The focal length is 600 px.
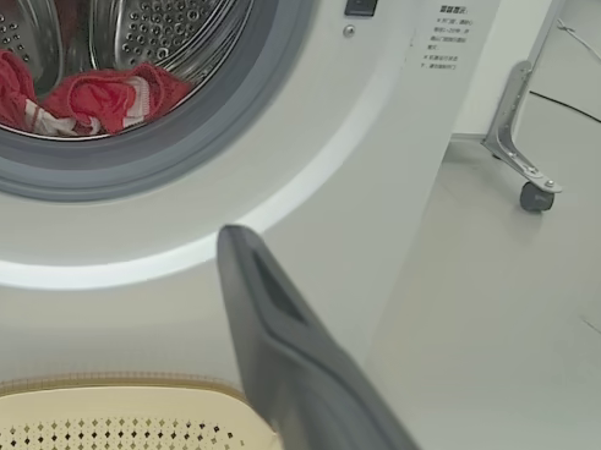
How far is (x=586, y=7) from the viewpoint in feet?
8.403

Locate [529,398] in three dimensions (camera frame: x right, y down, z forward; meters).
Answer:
(0.243, 0.190, 0.804)

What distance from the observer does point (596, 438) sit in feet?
2.551

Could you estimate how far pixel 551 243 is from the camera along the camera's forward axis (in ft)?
3.617

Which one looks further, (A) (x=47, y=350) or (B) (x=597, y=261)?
(B) (x=597, y=261)

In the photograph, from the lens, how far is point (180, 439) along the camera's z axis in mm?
520

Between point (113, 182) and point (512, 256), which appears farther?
point (512, 256)

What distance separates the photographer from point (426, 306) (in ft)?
2.936

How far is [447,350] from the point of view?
2.727 ft

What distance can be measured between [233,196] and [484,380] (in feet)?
1.528

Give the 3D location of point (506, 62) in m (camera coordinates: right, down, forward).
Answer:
(0.344, -0.281, 1.156)

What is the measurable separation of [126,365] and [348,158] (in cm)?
25.0

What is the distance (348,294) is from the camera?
21.28 inches

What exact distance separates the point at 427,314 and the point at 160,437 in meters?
0.454

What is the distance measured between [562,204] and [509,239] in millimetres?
194

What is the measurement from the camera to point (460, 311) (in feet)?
2.972

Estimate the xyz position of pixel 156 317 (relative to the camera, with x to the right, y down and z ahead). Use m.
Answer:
(-0.113, 0.077, 0.488)

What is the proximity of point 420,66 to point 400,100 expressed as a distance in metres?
0.026

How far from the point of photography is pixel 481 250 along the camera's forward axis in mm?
1045

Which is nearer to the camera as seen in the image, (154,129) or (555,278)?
(154,129)

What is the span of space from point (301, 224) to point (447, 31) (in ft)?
0.546
